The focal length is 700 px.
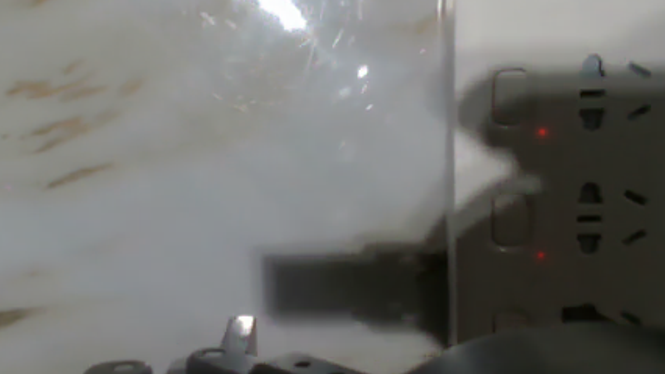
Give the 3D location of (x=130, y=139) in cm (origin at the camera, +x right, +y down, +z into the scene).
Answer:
(-8.0, -1.9, 27.4)

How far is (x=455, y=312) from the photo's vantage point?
25.9 centimetres

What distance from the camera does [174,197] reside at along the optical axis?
0.910 ft

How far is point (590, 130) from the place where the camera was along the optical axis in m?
0.24

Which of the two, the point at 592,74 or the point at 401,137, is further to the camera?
the point at 401,137

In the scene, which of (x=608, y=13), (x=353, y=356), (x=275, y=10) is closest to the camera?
(x=608, y=13)

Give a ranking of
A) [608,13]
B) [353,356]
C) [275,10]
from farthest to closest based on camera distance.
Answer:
[353,356]
[275,10]
[608,13]

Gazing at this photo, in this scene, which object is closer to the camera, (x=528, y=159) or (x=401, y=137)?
(x=528, y=159)

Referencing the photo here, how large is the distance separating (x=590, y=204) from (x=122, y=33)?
18.1 cm

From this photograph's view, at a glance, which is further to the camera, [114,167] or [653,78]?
[114,167]

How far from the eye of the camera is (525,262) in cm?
25.0

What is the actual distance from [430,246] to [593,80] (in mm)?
86

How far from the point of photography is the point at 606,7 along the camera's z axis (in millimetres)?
233

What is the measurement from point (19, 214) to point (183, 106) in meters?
0.08

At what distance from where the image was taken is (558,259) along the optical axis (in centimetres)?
24.9

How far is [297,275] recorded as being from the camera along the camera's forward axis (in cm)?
28.2

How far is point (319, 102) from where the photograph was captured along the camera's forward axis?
269mm

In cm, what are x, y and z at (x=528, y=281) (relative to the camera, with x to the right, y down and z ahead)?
(6.8, 3.3, 25.1)

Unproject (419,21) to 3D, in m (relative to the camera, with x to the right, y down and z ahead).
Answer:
(0.032, -0.061, 0.262)

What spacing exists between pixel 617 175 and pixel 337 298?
0.368 feet

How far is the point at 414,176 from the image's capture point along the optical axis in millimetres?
273

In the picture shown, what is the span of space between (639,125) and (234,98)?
0.465ft

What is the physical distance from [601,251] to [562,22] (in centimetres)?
7.8
